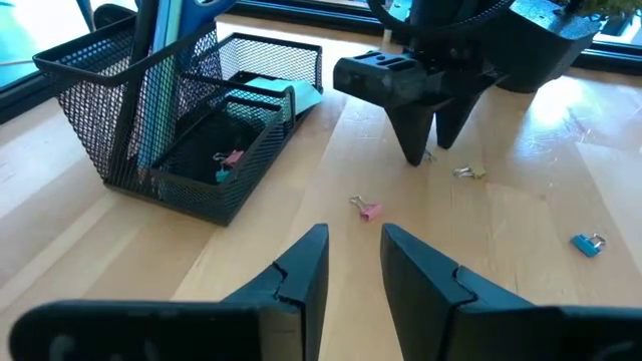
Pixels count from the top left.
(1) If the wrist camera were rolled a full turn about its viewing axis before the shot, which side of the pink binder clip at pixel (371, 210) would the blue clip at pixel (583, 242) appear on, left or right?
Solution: Right
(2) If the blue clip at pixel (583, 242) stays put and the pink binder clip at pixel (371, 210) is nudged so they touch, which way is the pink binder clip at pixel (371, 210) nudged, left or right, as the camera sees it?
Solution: Right
